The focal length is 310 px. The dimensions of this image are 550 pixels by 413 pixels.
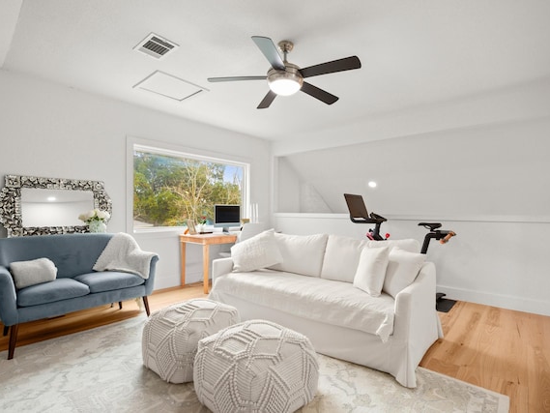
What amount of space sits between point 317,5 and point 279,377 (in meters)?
2.25

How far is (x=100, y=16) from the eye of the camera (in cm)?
213

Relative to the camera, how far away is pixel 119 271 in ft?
10.3

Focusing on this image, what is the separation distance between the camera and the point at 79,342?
254cm

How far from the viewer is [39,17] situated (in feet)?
7.05

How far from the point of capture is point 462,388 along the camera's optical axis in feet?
6.33

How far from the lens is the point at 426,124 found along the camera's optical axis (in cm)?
391

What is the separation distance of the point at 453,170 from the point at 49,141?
496cm

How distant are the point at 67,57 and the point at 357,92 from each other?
2863 mm

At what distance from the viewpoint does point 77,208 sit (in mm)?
3447

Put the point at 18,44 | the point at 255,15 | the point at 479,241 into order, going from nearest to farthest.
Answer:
the point at 255,15 < the point at 18,44 < the point at 479,241

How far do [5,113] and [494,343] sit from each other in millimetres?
5006

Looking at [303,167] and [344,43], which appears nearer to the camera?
[344,43]

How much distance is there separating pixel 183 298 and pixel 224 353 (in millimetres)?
2363

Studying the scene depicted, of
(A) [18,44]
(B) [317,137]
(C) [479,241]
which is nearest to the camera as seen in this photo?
(A) [18,44]

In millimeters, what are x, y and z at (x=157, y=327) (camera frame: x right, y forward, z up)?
(-803, 2087, -823)

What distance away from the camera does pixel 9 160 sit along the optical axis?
305 cm

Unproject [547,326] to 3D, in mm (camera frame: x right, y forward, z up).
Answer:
(2688, 3013, -1182)

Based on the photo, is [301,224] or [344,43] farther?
[301,224]

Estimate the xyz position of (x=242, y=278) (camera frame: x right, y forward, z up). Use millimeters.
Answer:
(-318, 2971, -694)

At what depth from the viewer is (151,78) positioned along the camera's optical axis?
310 cm

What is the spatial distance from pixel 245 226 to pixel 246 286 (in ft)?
5.31

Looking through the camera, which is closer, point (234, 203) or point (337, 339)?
point (337, 339)
